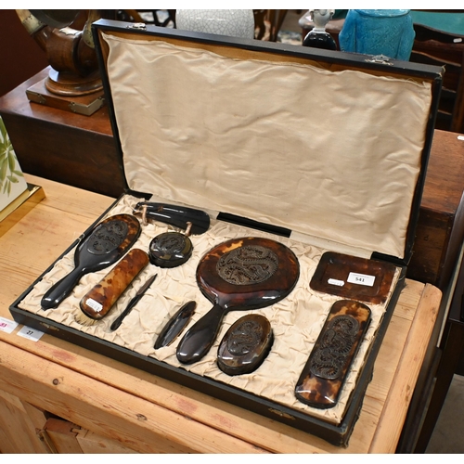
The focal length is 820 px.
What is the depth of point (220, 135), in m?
1.423
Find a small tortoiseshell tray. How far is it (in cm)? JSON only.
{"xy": [354, 277], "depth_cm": 139.9}
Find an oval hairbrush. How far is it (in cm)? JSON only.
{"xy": [96, 253], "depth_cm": 146.6}
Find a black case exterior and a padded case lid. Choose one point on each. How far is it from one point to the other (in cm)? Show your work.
Black case exterior: at (211, 384), depth ≈ 127.4 cm
Padded case lid: at (272, 132), depth ≈ 137.1 cm
Offset in the image plane ≈ 41.7 cm
Depth offset = 137.1 − 127.4 = 9.7 cm
Total distance = √(offset in the image plane² + depth offset²) = √(41.7² + 9.7²) = 42.8 cm
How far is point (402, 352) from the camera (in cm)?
135.4
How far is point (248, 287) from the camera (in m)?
1.388
